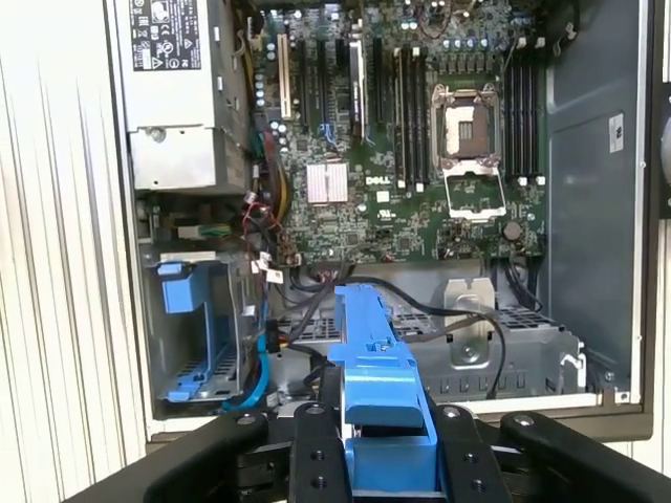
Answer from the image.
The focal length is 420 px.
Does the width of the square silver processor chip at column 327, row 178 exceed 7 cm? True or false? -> False
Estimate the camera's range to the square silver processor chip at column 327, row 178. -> Approx. 46.4 cm
